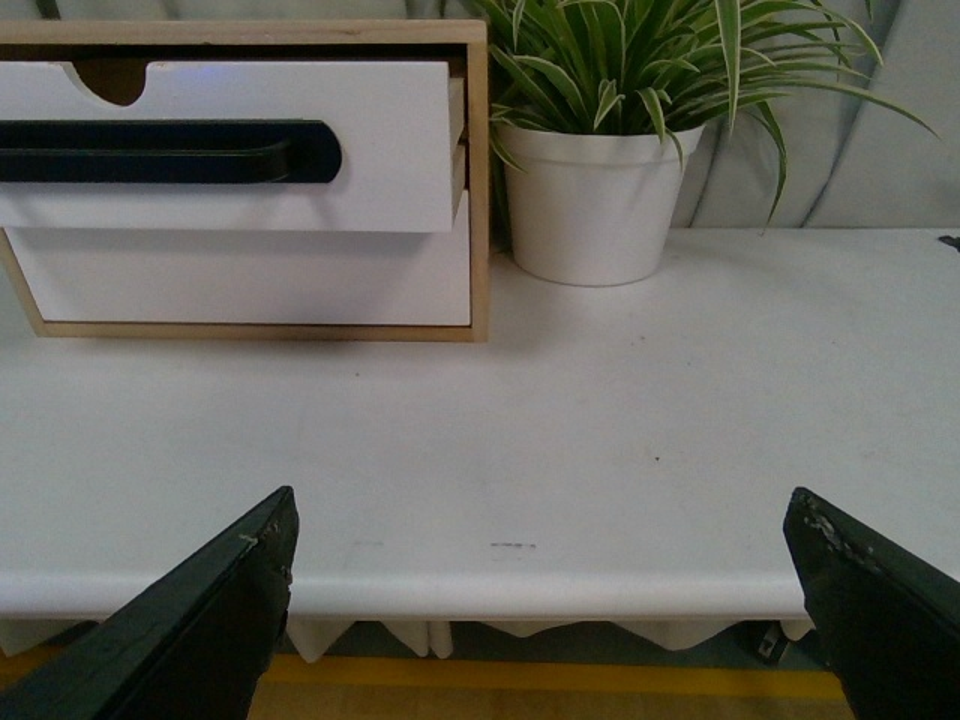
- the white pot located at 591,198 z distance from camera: 0.481m
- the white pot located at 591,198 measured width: 0.141m
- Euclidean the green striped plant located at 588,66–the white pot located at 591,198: 0.099m
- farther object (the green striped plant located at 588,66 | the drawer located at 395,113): the green striped plant
